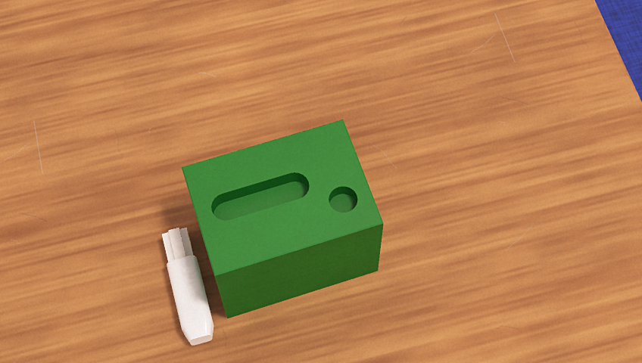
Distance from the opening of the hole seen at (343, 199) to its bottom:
8 mm
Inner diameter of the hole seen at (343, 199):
12 mm
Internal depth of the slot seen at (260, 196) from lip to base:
9 mm
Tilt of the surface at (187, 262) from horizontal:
1°
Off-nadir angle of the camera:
25°
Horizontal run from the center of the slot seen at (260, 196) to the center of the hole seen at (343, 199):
34 mm
